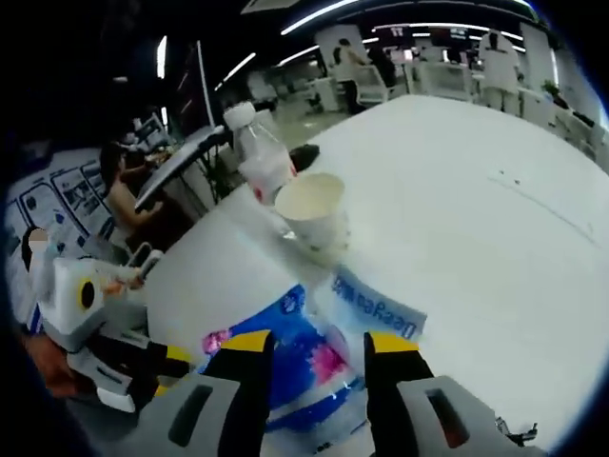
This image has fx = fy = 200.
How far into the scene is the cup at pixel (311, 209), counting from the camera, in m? approx. 0.169 m
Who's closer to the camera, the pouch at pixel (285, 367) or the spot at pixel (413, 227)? the pouch at pixel (285, 367)
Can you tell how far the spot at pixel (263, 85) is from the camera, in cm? approx. 364.4 cm
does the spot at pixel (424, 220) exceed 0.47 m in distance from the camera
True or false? false
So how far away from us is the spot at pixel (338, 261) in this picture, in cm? approx. 21.8 cm
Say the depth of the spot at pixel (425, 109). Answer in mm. approx. 492 mm
